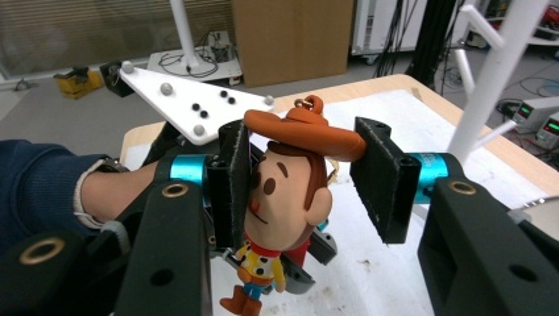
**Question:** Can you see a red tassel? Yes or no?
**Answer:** No

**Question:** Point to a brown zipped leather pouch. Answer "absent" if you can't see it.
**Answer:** absent

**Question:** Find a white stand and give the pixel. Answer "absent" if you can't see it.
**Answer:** column 495, row 73

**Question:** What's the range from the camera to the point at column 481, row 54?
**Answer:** 2.24 m

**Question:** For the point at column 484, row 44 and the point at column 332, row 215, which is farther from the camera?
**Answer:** The point at column 484, row 44

